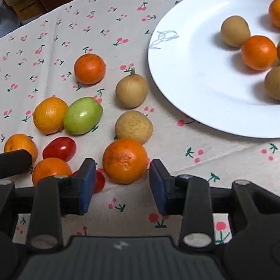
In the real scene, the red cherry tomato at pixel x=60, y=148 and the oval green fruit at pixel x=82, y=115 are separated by 3.4 cm, point to point.
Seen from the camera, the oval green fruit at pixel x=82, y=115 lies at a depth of 22.1 cm.
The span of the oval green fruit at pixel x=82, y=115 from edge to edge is 3.7 cm.
